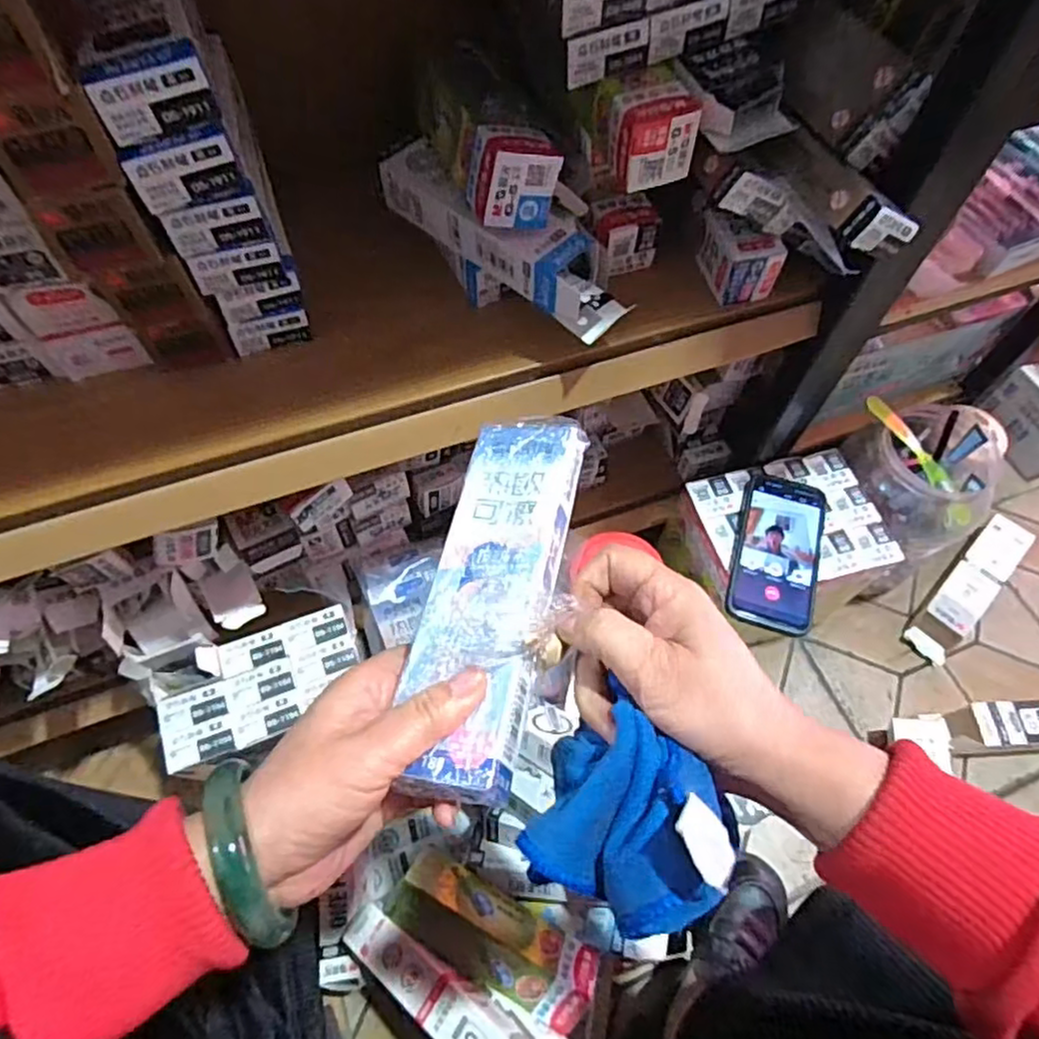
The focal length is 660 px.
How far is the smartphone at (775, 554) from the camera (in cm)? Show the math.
Opposite edges: (786, 479), (765, 630)
Real size across the view: about 14.8 cm
Apparent size = sqrt((786 - 765)^2 + (630 - 479)^2) = 152 px
Depth = focal length * real size / apparent size = 660 * 14.8 / 152 = 64.3 cm
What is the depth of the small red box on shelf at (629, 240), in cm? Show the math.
Opposite edges: (624, 194), (624, 274)
Real size across the view: about 6.2 cm
Apparent size = 274 - 194 = 80 px
Depth = focal length * real size / apparent size = 660 * 6.2 / 80 = 51.1 cm
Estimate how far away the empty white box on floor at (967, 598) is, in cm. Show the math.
Opposite edges: (1016, 523), (919, 657)
Real size across the view: about 20.6 cm
Apparent size = sqrt((1016 - 919)^2 + (657 - 523)^2) = 165 px
Depth = focal length * real size / apparent size = 660 * 20.6 / 165 = 82.4 cm
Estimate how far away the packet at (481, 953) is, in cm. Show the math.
Opposite edges: (403, 878), (590, 1004)
Real size across the view: about 19.1 cm
Apparent size = sqrt((590 - 403)^2 + (1004 - 878)^2) = 225 px
Depth = focal length * real size / apparent size = 660 * 19.1 / 225 = 56.0 cm
